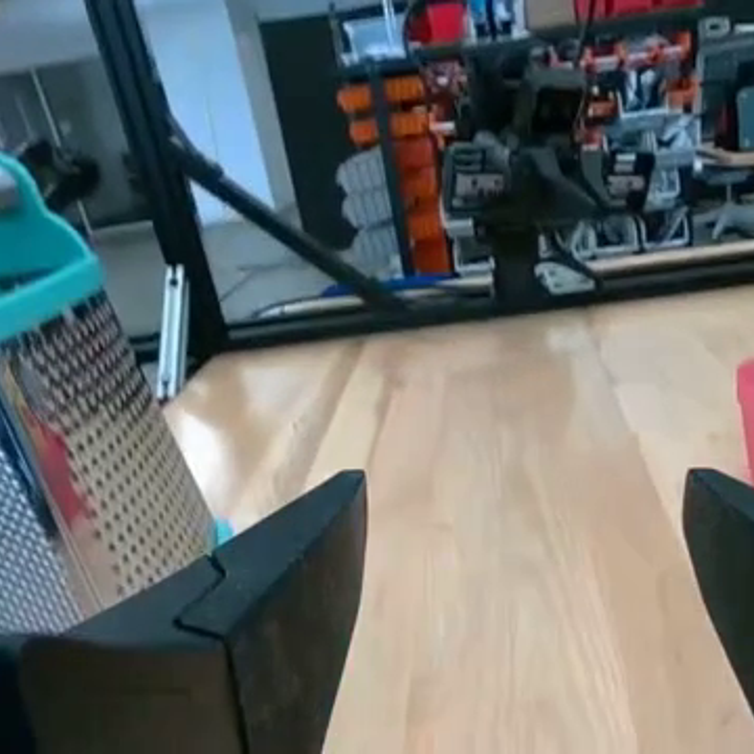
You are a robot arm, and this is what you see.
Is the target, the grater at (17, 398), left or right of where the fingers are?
left
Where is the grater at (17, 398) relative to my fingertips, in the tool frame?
19.4 cm left, 5.0 cm down, 16.3 cm forward
